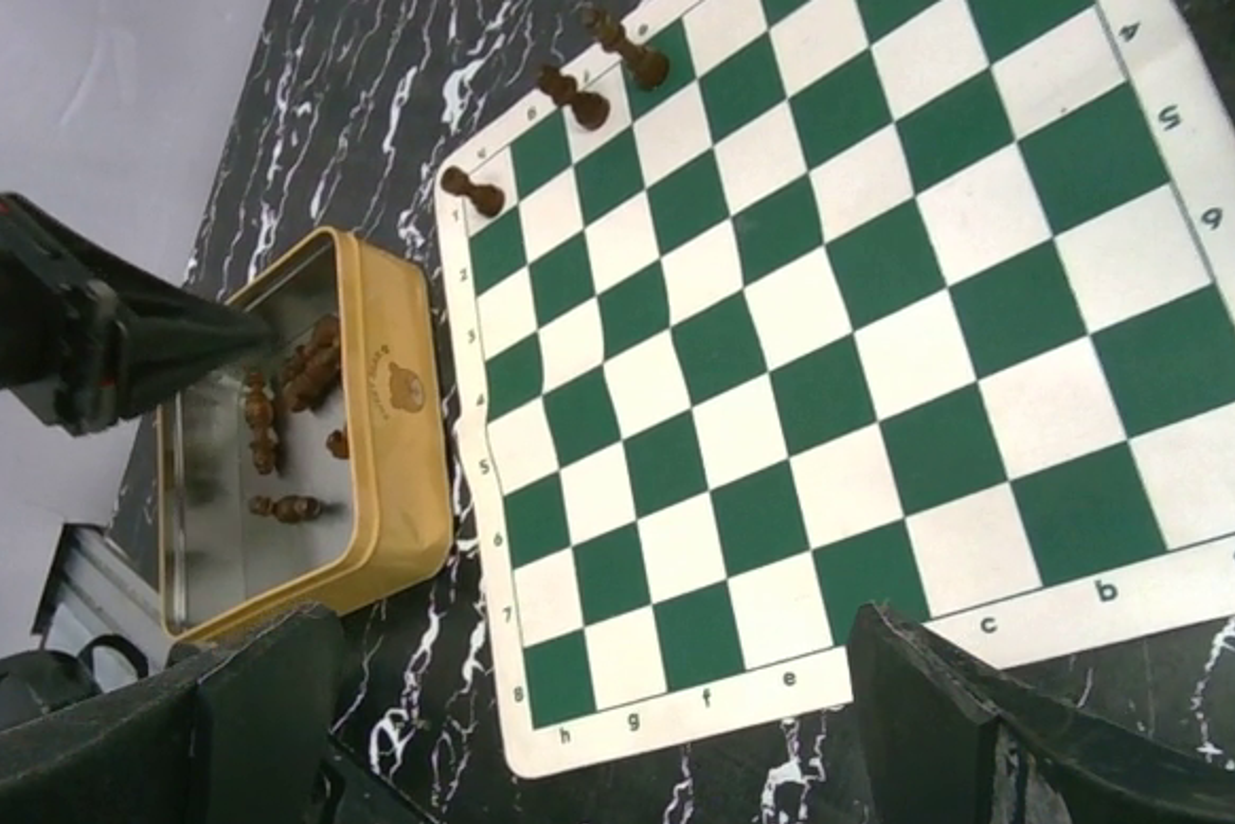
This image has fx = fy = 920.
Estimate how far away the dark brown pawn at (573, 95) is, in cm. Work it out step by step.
Real size ≈ 3.9 cm
Edge pixels: (540, 67), (605, 122)
Size in pixels = √((605 − 540)² + (122 − 67)²) = 85 px
Distance = focal length × real size / size in pixels = 920 × 3.9 / 85 = 42.2 cm
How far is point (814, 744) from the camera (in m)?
0.328
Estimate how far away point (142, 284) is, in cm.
42.7
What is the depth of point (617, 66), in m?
0.437
